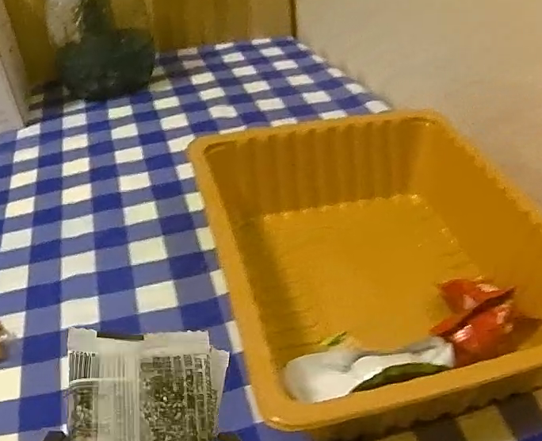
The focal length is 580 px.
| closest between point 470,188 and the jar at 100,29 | Point 470,188 |
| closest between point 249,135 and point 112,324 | Point 112,324 |
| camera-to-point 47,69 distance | 0.774 metres |
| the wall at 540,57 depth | 0.404 metres |
